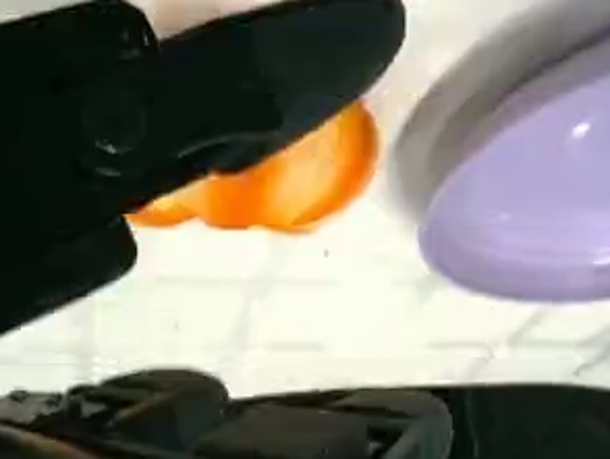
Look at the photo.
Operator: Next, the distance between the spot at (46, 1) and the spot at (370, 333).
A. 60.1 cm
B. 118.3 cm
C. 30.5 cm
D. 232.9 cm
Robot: C. 30.5 cm
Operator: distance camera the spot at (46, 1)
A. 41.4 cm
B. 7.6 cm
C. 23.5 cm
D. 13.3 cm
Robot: C. 23.5 cm
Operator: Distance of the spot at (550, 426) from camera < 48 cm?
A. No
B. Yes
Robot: A. No
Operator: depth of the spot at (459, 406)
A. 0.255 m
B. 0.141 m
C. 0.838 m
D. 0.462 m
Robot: C. 0.838 m
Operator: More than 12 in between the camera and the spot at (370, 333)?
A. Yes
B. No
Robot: A. Yes
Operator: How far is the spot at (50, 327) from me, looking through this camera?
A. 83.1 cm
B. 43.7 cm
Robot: B. 43.7 cm
